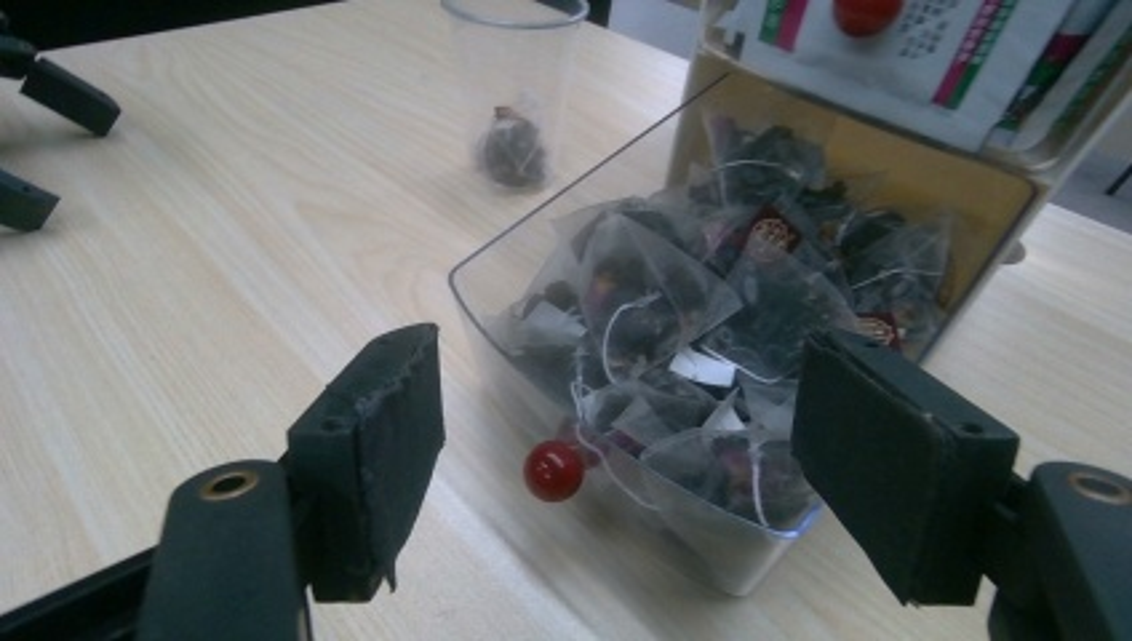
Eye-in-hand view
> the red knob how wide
1.7 cm.
